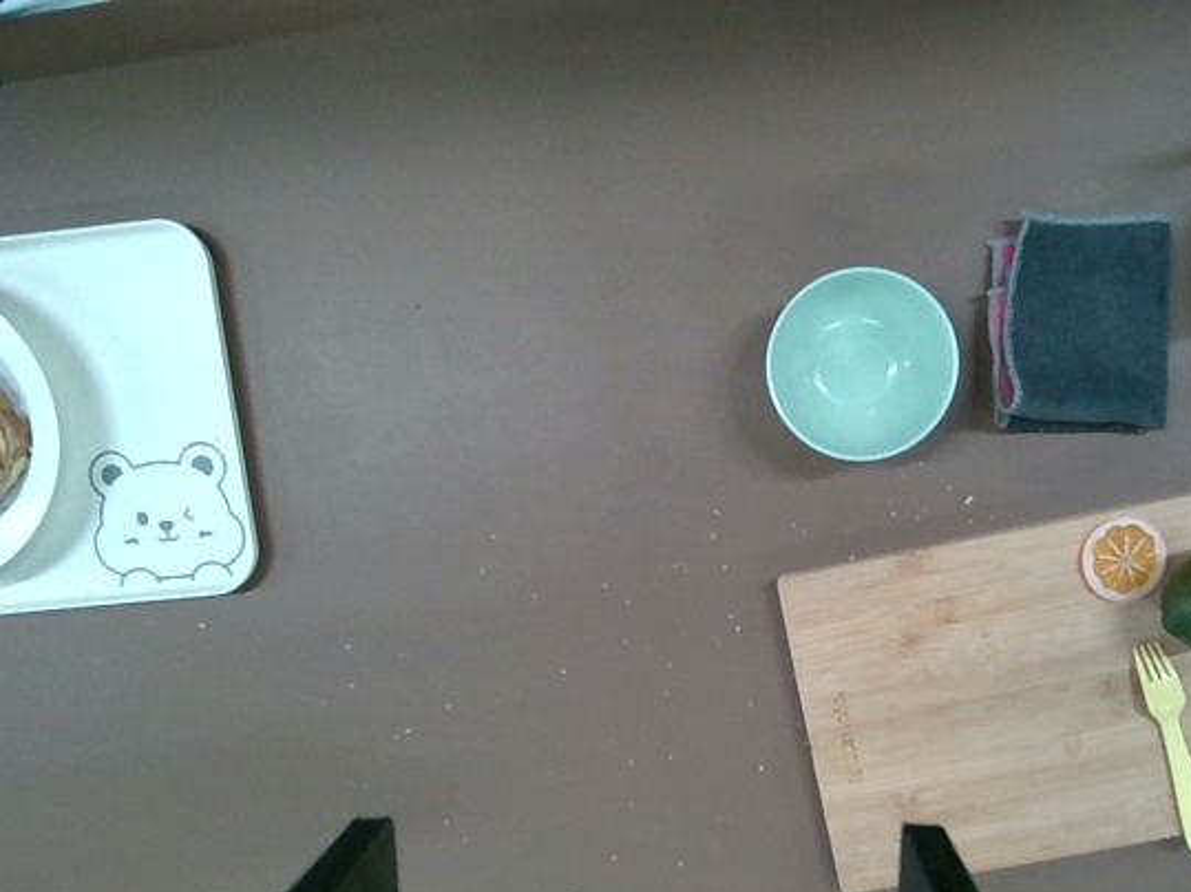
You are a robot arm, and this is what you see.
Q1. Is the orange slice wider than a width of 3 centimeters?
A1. Yes

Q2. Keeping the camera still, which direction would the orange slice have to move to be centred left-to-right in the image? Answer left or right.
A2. left

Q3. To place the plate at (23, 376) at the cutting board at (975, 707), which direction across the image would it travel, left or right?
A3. right

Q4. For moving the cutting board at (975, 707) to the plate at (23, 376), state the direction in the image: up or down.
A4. up

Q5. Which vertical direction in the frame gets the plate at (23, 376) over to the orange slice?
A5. down

